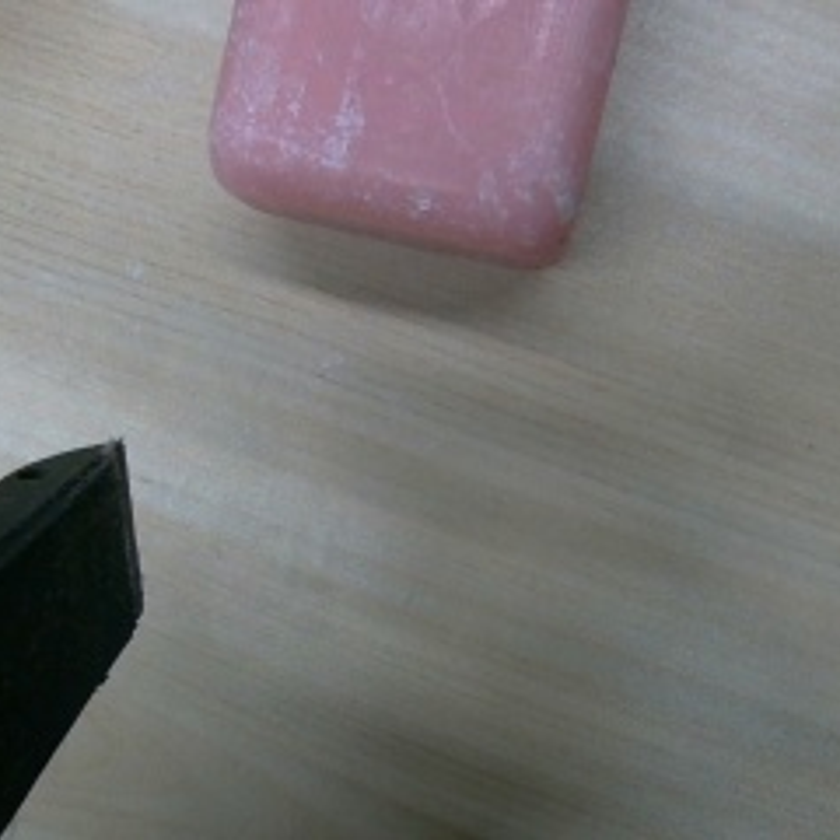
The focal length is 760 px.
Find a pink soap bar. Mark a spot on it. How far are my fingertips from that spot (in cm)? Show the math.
Where the fingertips would meet: pixel (496, 463), depth: about 11.2 cm
Pink soap bar: pixel (407, 110), depth: about 10.0 cm
Forward = object depth - fingertip depth = 10.0 - 11.2 = -1.2 cm
Right of the fingertips: about -1.3 cm
Down from the fingertips: about -4.7 cm
Total distance = sqrt(forward^2 + right^2 + down^2) = sqrt((-1.2)^2 + (-1.3)^2 + (-4.7)^2) = 5.0 cm
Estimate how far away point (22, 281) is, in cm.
13.8
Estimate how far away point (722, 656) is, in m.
0.134
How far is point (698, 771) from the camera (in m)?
0.137
